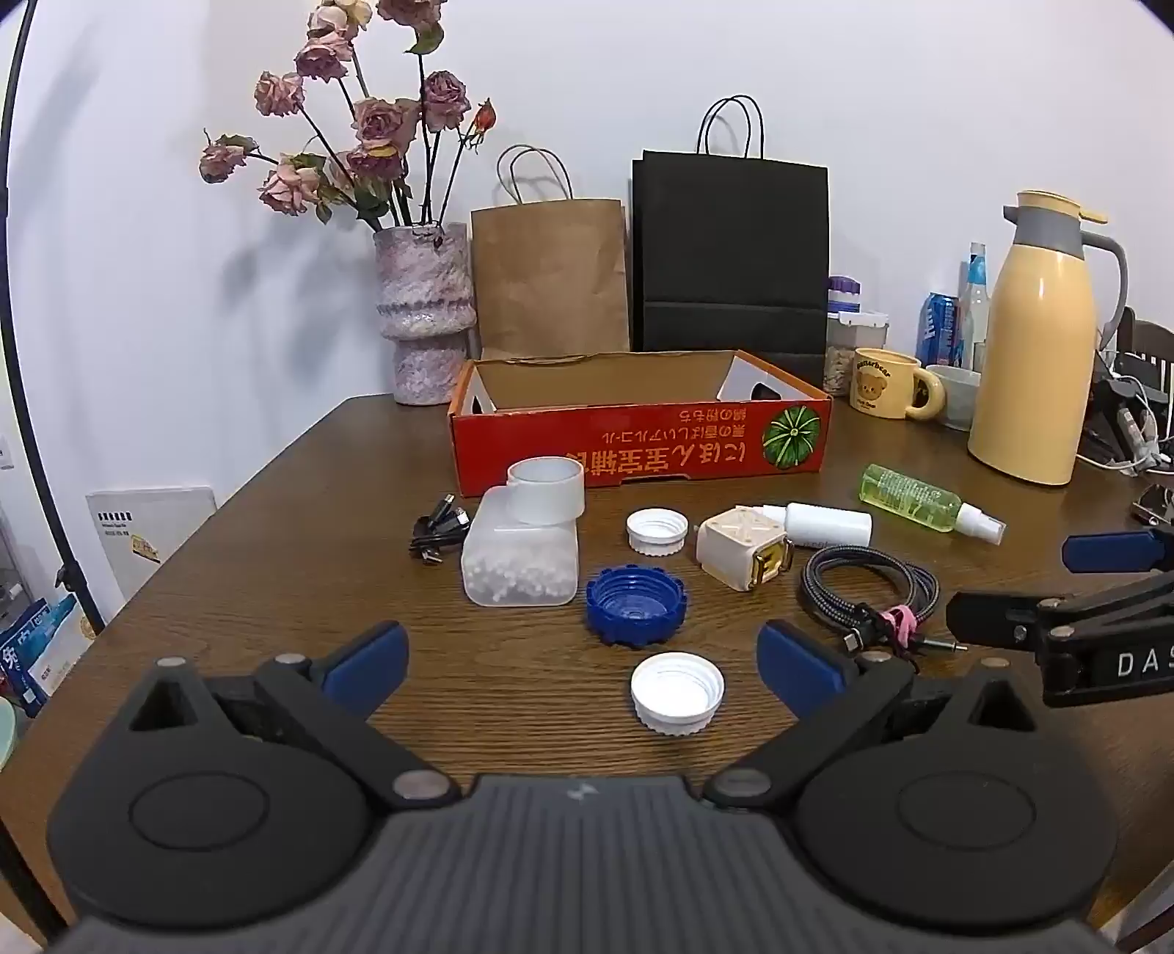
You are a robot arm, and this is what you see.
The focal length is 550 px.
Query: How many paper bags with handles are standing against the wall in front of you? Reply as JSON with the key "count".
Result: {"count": 2}
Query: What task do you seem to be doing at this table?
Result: You seem to be getting ready to pick up or sort the small items on the table.
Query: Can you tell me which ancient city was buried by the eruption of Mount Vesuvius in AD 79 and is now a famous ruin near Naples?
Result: Pompeii
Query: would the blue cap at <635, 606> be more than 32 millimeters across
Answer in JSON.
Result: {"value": true}
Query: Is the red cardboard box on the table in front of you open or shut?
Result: Open at the top
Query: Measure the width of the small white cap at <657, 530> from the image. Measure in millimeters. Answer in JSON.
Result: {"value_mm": 40}
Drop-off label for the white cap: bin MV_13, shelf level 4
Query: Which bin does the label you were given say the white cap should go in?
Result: Bin MV_13
